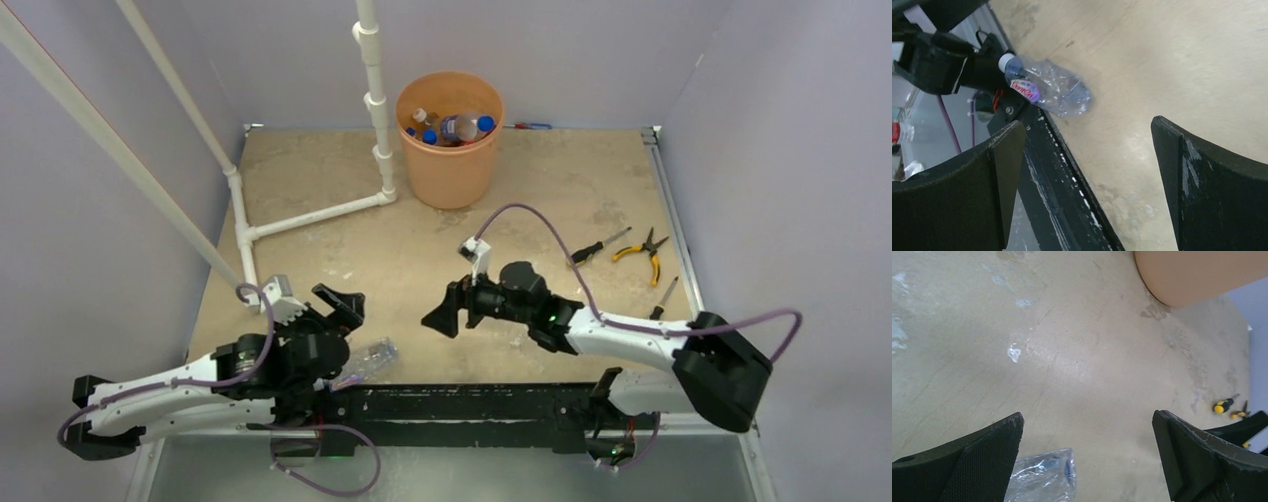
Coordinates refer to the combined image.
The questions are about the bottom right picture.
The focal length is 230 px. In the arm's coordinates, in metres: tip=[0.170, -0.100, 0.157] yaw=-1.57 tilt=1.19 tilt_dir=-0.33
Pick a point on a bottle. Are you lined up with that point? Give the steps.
Bottle: pixel (1043, 479)
Where the gripper would land if lowered vertically: (1015, 421)
Offset right in the picture ≈ 0.041 m
Offset up in the picture ≈ -0.068 m
Picture right, in the arm's axes = (cos(yaw), sin(yaw)) = (cos(-1.57), sin(-1.57)) = (0.001, -1.000)
Picture up, in the arm's axes = (-sin(yaw), cos(yaw)) = (1.000, 0.001)
Move = offset right · picture right + offset up · picture up = 0.041 · (0.001, -1.000) + (-0.068) · (1.000, 0.001) = (-0.068, -0.041) m
Goal = tip + move = (0.170, -0.100) + (-0.068, -0.041) = (0.102, -0.141) m
Length of the move = √((-0.068)² + (-0.041)²) = 0.079 m
Lined up (within 0.02 m)? 0.079 ≥ 0.02, so no
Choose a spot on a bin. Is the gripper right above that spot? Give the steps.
Bin: pixel (1213, 274)
Where the gripper would land if lowered vertically: (1015, 421)
Offset right in the picture ≈ 0.249 m
Offset up in the picture ≈ 0.237 m
Picture right, in the arm's axes = (cos(yaw), sin(yaw)) = (cos(-1.57), sin(-1.57)) = (0.001, -1.000)
Picture up, in the arm's axes = (-sin(yaw), cos(yaw)) = (1.000, 0.001)
Move = offset right · picture right + offset up · picture up = 0.249 · (0.001, -1.000) + 0.237 · (1.000, 0.001) = (0.237, -0.249) m
Goal = tip + move = (0.170, -0.100) + (0.237, -0.249) = (0.407, -0.349) m
Length of the move = √(0.237² + (-0.249)²) = 0.344 m
Lined up (within 0.02 m)? 0.344 ≥ 0.02, so no
